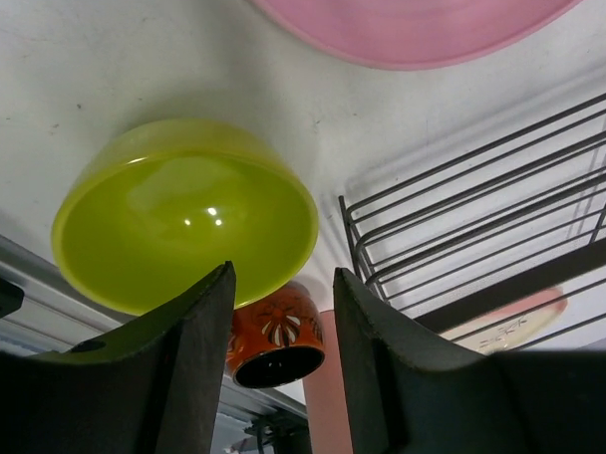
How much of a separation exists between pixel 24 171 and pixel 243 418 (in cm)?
47.0

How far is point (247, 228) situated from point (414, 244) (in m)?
0.159

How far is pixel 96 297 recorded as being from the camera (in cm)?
17.6

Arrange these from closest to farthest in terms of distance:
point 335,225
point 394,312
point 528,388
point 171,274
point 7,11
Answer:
point 528,388 → point 394,312 → point 7,11 → point 171,274 → point 335,225

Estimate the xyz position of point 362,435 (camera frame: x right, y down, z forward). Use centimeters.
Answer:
(1.3, 4.4, 8.3)

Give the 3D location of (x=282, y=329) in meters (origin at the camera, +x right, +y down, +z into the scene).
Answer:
(-0.014, 0.072, 0.275)

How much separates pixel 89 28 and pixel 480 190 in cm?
24.4

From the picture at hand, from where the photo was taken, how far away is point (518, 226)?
33.7 centimetres

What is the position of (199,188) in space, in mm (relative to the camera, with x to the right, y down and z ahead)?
(-55, -21, 209)

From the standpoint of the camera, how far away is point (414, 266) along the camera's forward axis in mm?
345

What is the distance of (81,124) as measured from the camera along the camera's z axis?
0.175 m

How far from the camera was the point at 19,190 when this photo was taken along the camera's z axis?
0.192 meters

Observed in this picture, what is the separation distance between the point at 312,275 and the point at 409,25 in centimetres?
20.1

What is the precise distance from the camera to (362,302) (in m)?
0.103

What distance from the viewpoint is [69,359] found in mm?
60

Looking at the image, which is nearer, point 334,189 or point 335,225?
point 334,189

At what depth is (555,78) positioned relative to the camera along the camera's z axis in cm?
22.4

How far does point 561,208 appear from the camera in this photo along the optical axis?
335mm

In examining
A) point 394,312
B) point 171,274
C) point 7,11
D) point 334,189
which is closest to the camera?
point 394,312

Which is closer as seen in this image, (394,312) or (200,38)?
(394,312)

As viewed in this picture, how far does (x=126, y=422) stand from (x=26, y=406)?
0.021m

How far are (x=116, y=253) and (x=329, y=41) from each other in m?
0.137

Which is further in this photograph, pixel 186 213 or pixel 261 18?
pixel 186 213
